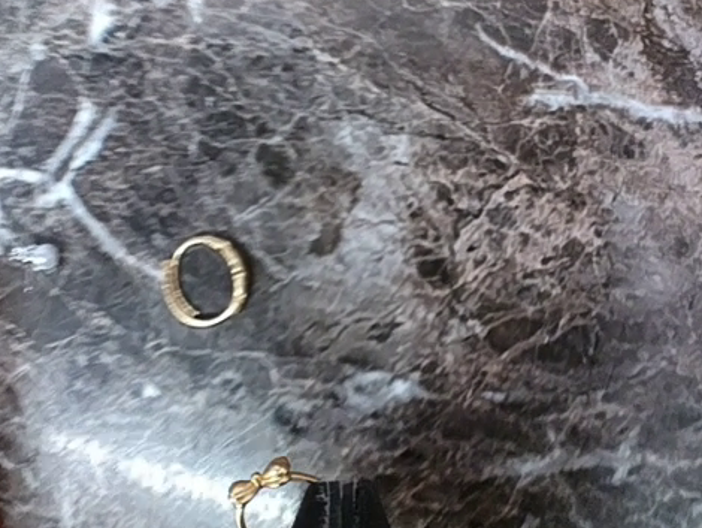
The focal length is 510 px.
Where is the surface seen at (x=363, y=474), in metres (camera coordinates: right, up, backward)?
(0.003, -0.046, -0.106)

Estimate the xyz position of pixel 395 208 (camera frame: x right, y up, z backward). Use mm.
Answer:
(9, 11, -104)

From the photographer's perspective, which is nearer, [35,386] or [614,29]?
[614,29]

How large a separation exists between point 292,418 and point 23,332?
8.2 centimetres

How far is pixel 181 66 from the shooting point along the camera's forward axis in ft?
0.372

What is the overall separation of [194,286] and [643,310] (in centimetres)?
9.8

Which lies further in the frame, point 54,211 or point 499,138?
point 54,211

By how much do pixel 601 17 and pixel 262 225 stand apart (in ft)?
0.292

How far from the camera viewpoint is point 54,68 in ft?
0.398

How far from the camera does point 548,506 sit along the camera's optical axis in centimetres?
9.9

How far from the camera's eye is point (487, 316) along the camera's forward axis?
101 mm

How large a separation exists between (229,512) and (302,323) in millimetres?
52

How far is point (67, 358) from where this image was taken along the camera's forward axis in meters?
0.121

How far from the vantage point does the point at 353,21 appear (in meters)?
0.105

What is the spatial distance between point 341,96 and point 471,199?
3.5 cm

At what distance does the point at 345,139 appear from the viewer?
106 mm

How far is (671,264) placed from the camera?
94 millimetres

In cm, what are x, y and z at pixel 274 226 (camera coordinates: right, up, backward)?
(-1.7, 0.8, -10.9)

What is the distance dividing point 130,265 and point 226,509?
6.4 cm

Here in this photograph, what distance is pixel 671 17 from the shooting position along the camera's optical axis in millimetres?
92
